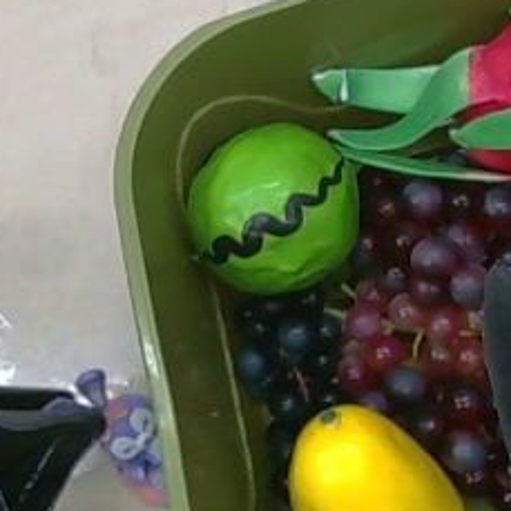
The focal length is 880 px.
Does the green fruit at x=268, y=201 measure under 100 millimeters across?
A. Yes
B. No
A

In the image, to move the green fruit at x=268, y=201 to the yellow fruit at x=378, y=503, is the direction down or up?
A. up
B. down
B

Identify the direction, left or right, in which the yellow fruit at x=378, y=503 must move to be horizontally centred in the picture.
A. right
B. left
B

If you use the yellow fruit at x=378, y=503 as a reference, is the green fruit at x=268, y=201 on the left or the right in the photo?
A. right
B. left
B

